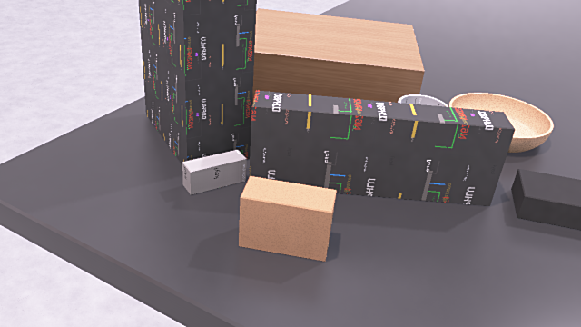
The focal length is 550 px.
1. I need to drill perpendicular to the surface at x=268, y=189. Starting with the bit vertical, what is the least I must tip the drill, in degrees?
0°
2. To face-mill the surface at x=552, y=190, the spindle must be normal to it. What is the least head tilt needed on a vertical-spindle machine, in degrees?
0°
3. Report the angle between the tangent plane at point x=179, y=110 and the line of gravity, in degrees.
0°
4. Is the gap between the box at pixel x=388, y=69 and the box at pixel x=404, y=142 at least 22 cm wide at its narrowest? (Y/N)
N
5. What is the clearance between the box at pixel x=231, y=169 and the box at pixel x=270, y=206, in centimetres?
6 cm
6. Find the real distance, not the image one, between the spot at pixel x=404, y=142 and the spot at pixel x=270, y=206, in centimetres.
14 cm
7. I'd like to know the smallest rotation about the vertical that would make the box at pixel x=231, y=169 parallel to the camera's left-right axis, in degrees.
31°
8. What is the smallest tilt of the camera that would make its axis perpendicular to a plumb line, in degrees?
31°
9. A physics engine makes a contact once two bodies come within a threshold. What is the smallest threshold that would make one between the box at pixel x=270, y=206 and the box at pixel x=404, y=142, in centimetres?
5 cm
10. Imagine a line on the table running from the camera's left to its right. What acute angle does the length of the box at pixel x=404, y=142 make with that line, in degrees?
2°
